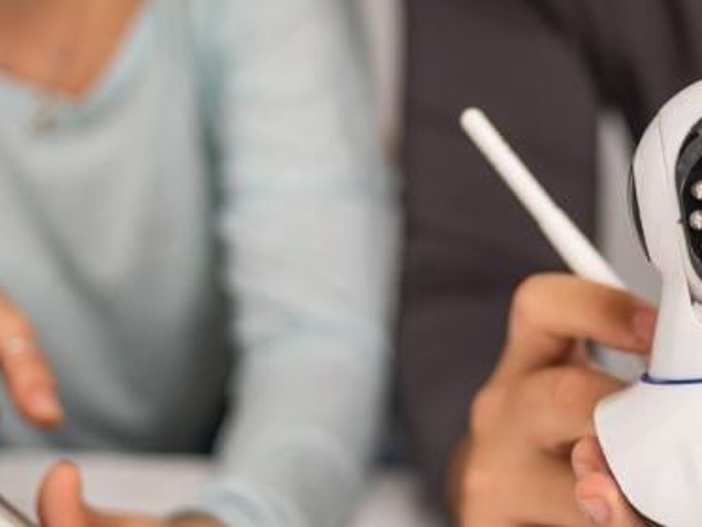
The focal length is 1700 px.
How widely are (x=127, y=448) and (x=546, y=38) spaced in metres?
0.51

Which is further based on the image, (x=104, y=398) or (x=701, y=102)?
(x=104, y=398)

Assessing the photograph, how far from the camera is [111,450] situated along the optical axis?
133 cm

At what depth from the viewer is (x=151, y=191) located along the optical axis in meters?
1.25

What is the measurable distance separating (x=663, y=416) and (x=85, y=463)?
1.84ft

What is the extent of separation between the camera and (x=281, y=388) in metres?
1.02

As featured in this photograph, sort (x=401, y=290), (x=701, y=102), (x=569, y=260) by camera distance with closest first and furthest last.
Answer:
(x=701, y=102), (x=569, y=260), (x=401, y=290)

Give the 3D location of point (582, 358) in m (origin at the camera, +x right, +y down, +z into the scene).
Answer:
(0.10, 0.04, 0.70)

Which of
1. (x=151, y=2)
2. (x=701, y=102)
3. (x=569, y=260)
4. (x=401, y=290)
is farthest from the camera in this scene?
(x=151, y=2)

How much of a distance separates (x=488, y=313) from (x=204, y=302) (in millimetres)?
378

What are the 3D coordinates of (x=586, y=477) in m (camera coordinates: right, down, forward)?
(0.08, 0.07, 0.55)

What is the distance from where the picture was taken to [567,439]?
674mm

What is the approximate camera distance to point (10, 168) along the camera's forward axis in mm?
1265

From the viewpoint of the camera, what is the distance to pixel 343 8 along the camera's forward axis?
47.1 inches

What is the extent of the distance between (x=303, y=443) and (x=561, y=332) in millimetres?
323

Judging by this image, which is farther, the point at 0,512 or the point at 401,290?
the point at 401,290

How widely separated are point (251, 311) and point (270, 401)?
106 mm

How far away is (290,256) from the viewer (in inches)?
43.1

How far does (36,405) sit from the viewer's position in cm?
86

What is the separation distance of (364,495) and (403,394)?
6 centimetres

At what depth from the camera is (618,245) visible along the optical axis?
153 cm

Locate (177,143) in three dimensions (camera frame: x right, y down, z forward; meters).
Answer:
(-0.12, -0.09, 1.23)

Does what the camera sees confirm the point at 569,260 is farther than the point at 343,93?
No
